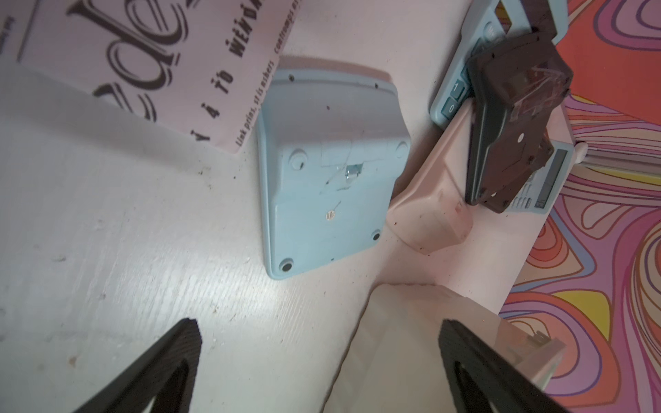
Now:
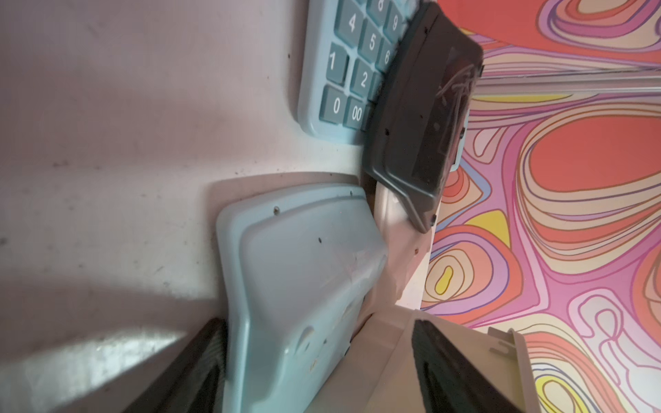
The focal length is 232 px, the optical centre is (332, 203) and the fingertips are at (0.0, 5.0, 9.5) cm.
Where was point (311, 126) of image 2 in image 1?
[436, 115]
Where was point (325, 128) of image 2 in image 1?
[441, 118]
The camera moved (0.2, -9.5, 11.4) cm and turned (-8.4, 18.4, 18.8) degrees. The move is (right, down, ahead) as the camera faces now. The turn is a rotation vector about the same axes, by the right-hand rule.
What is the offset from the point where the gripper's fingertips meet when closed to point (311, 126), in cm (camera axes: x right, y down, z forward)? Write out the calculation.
In image 1: (436, 115)
Lens distortion: small, but non-square pixels can throw off triangulation
Depth ≈ 10.9 cm
Right of the camera ≈ -1.0 cm
Down from the camera ≈ -3.4 cm
Offset = (right, down, depth) − fingertips = (-1.0, -3.4, 10.9) − (0.0, 5.0, 9.5) = (-1.0, -8.4, 1.4) cm
Between the fingers? no
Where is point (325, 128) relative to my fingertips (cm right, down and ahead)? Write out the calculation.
In image 1: (441, 118)
Lens distortion: small, but non-square pixels can throw off triangulation
Depth ≈ 11.6 cm
Right of the camera ≈ -0.4 cm
Down from the camera ≈ -3.5 cm
Offset = (right, down, depth) − fingertips = (-0.4, -3.5, 11.6) − (0.0, 5.0, 9.5) = (-0.4, -8.5, 2.1) cm
Between the fingers? no
